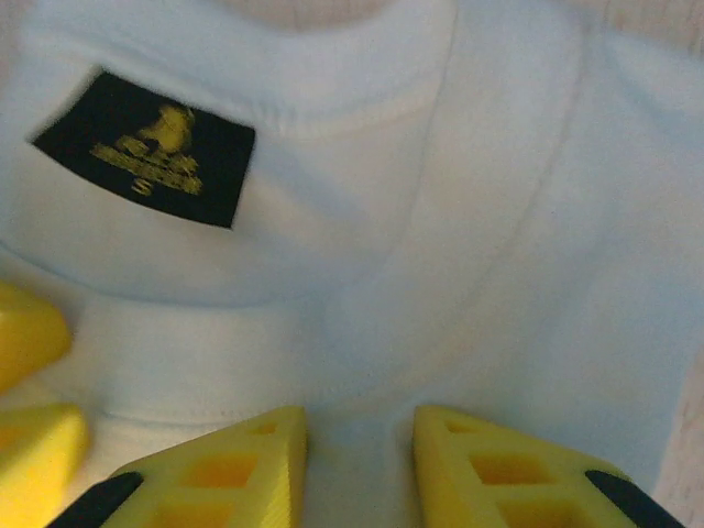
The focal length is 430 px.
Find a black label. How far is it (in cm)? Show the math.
Position in the image: (155, 151)
Endpoints: (63, 115), (242, 184)
Size in pixels = sqrt((242 - 63)^2 + (184 - 115)^2) = 192 px
Physical size: about 4.9 cm
Distance = focal length * physical size / size in pixels = 430 * 4.9 / 192 = 11.0 cm
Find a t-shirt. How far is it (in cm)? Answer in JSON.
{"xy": [426, 202], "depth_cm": 10.3}
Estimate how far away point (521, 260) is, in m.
0.098
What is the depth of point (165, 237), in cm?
10.7
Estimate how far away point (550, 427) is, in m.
0.093
